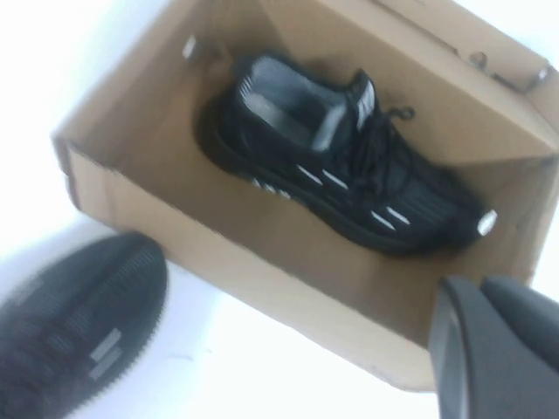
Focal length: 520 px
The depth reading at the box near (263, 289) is 14.9 inches.
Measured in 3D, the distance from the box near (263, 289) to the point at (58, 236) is 6.6 inches.
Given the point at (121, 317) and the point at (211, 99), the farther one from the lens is the point at (211, 99).
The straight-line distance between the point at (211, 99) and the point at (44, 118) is 5.7 inches.
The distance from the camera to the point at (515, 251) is 15.7 inches.
